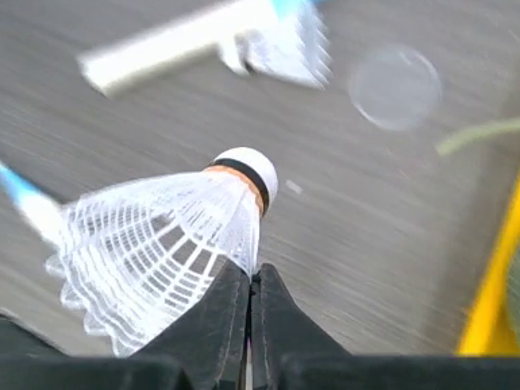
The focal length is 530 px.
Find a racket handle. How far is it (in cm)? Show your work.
Location: (158, 49)
Opposite edges: (87, 77), (274, 8)
Apparent span = sqrt((274 - 87)^2 + (77 - 8)^2) = 199 px
True span: about 16.2 cm
Depth = focal length * true span / apparent span = 530 * 16.2 / 199 = 43.1 cm
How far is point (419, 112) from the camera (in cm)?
40.1
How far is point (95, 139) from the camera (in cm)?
44.4
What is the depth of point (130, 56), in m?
0.43
